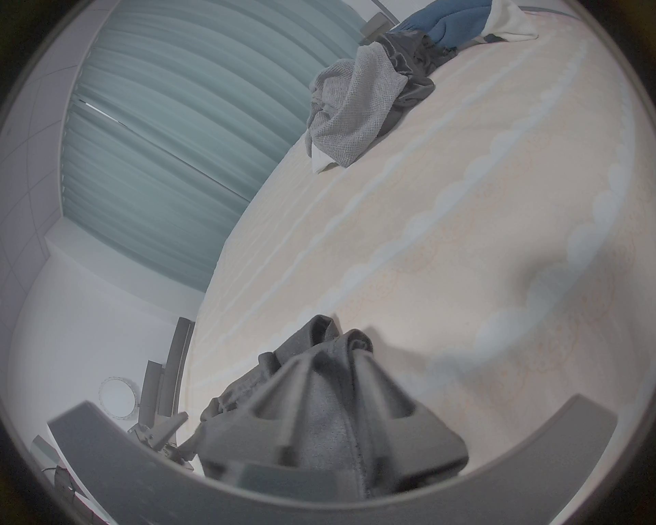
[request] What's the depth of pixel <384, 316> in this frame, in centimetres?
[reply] approx. 9.7 cm
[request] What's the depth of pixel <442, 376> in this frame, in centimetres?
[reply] approx. 6.1 cm
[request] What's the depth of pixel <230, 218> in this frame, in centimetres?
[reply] approx. 150.5 cm
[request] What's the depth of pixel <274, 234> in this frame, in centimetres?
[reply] approx. 31.8 cm
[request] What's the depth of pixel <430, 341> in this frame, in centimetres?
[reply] approx. 7.2 cm
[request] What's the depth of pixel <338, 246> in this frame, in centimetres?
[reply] approx. 15.6 cm
